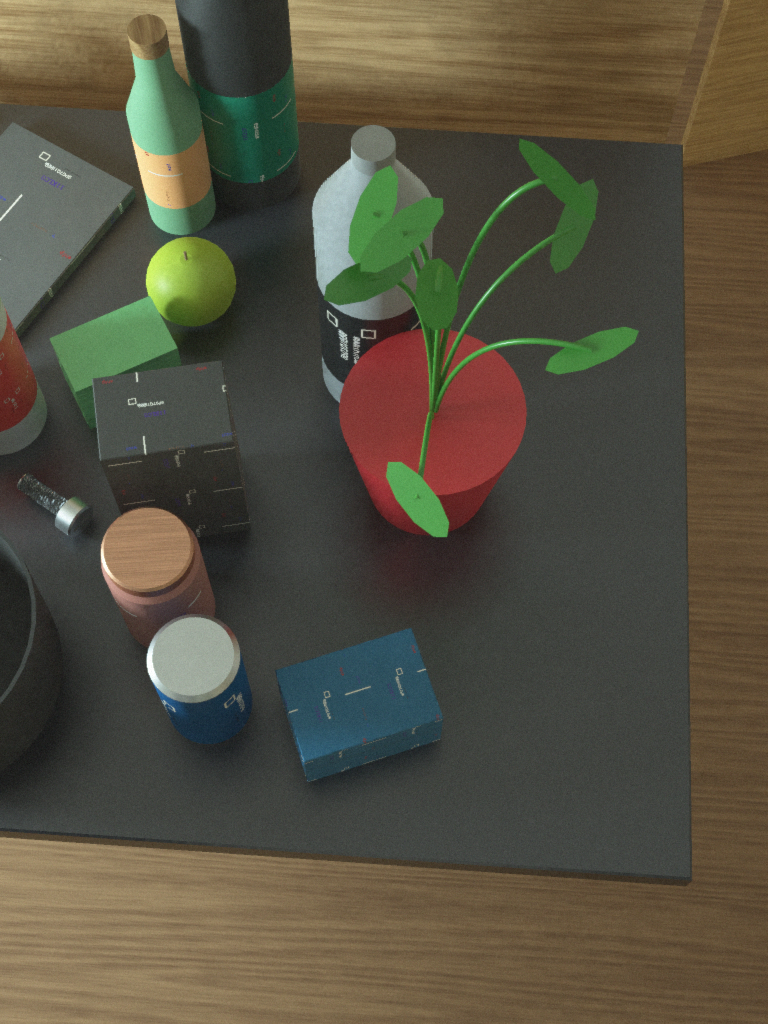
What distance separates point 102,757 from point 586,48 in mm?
814

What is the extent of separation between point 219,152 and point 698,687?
0.967 meters

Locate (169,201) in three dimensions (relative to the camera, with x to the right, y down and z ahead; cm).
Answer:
(-18.6, -26.9, 128.9)

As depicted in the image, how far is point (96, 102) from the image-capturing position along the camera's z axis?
1.564 metres

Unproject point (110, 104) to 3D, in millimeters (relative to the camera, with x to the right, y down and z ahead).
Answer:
(-288, -429, 1566)

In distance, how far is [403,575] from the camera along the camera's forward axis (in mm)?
1206

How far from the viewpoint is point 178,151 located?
48.38 inches

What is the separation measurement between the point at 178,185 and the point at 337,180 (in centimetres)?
27.7

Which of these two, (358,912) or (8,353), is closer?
(8,353)

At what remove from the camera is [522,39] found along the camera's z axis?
143.2 centimetres

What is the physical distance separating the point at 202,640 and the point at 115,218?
0.469 metres

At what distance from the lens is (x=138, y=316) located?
4.017 feet

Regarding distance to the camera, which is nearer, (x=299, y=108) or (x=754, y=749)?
(x=299, y=108)

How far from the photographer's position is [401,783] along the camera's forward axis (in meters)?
1.138

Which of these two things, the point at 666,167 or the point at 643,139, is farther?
the point at 643,139

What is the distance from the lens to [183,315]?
4.113 feet

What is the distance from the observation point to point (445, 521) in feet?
3.297

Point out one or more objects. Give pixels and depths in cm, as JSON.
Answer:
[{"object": "bottle", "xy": [167, 134], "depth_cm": 120.7}, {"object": "bolt", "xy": [64, 509], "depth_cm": 119.5}]
